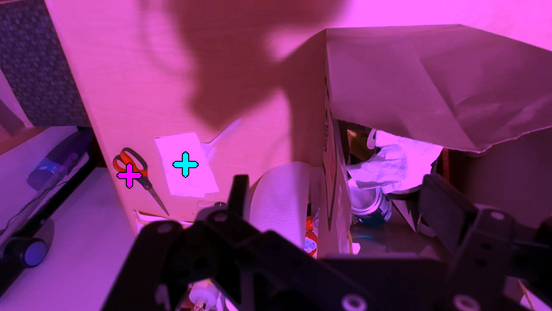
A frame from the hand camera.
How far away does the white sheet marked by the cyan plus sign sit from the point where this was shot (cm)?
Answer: 74.2 cm
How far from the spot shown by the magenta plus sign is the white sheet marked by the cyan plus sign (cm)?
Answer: 15.6 cm
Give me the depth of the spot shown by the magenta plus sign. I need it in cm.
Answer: 78.1 cm
